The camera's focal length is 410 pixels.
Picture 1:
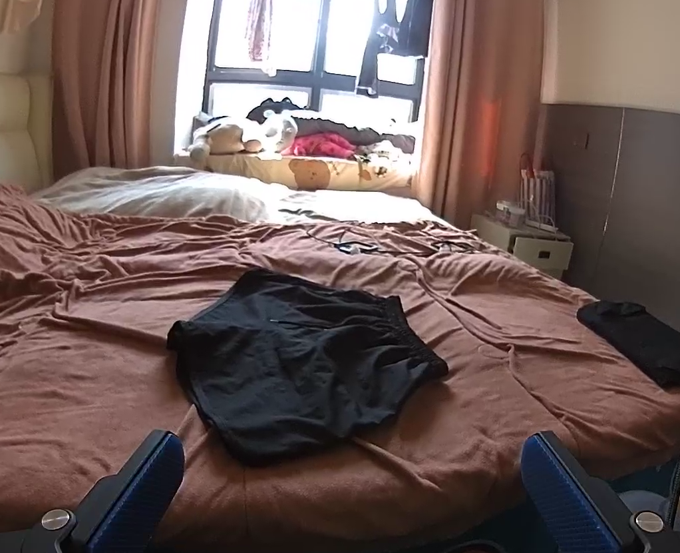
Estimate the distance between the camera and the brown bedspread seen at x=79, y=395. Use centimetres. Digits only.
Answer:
41.9
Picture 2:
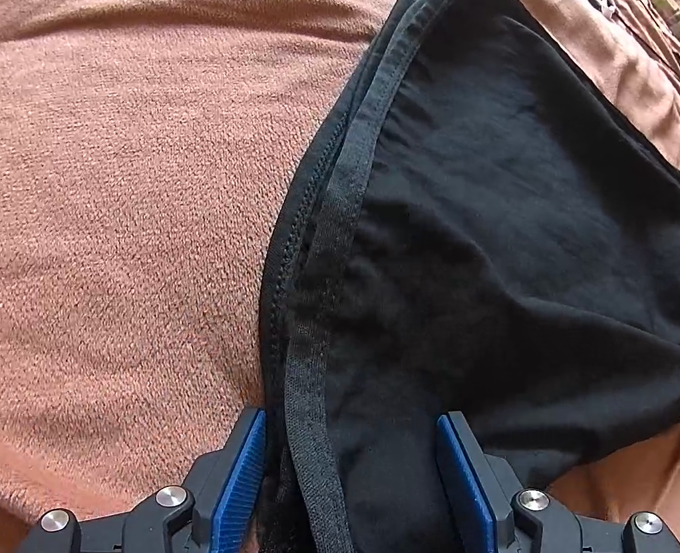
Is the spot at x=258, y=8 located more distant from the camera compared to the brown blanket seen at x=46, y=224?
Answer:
Yes.
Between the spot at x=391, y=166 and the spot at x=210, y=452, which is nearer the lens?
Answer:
spot at x=210, y=452
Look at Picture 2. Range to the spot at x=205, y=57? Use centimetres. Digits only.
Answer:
14.2
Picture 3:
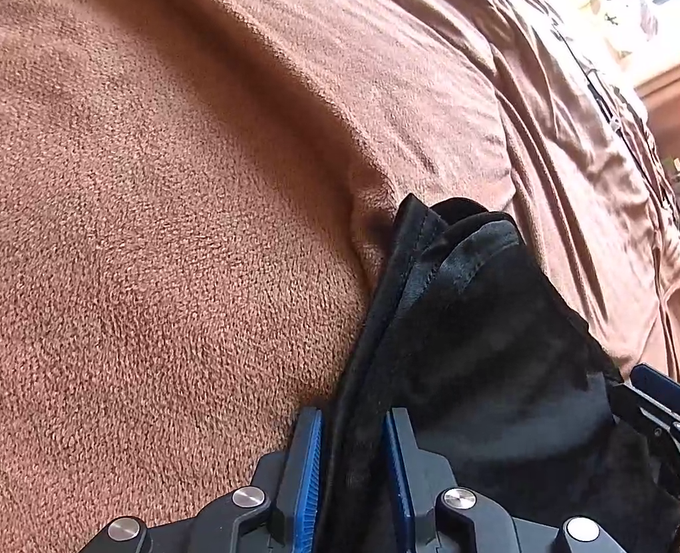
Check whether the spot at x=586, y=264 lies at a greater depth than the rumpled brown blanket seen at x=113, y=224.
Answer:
Yes.
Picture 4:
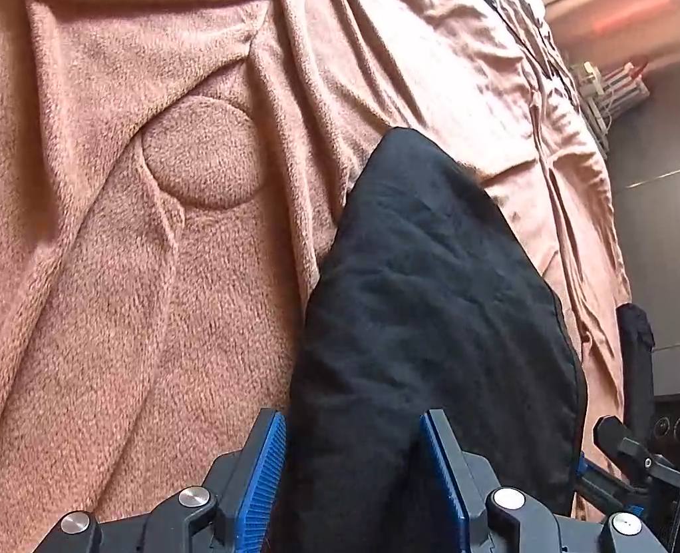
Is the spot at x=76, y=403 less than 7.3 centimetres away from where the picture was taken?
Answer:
No.
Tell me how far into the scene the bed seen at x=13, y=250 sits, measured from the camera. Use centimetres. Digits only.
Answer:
8.8
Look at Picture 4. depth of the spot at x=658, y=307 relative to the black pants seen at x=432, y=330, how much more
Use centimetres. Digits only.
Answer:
105.2
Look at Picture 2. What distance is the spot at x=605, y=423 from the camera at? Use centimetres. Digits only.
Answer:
12.2
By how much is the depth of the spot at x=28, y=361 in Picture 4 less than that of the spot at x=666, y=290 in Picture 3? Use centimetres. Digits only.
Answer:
39.8
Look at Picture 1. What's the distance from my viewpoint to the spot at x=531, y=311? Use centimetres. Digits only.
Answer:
80.4
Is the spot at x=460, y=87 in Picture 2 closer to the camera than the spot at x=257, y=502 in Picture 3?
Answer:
No.
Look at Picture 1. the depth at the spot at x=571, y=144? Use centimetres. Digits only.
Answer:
182.4
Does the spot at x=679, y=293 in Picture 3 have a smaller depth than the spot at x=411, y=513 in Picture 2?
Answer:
No.
